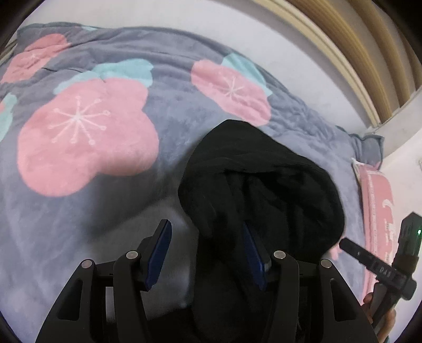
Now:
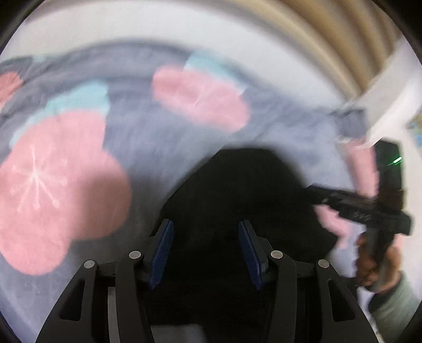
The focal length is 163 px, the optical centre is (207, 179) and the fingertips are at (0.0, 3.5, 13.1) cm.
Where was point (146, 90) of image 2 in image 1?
[186, 73]
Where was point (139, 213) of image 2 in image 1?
[161, 167]
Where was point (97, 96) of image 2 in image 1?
[142, 70]
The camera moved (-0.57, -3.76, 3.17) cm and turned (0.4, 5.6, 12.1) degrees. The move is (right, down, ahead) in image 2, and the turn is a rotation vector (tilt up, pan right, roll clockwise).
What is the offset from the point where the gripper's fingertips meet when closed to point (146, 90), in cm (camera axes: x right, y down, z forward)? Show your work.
In image 1: (186, 73)
Lens distortion: too large to triangulate
Depth ≈ 24.0 cm
Right of the camera ≈ -10.6 cm
Down from the camera ≈ -15.6 cm
From the fingertips = (right, down, depth) - fingertips = (-10.6, -15.6, 24.0) - (0.0, 3.5, 13.1) = (-10.6, -19.1, 10.9) cm
Is that point where the fingertips would close? no
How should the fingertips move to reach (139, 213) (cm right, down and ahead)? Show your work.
In image 1: (161, 167)
Lens distortion: too large to triangulate
Depth ≈ 16.0 cm
Right of the camera ≈ -7.2 cm
Down from the camera ≈ 3.6 cm
From the fingertips = (right, down, depth) - fingertips = (-7.2, 3.6, 16.0) - (0.0, 3.5, 13.1) = (-7.2, 0.1, 2.9) cm
Is that point where the fingertips would close? no
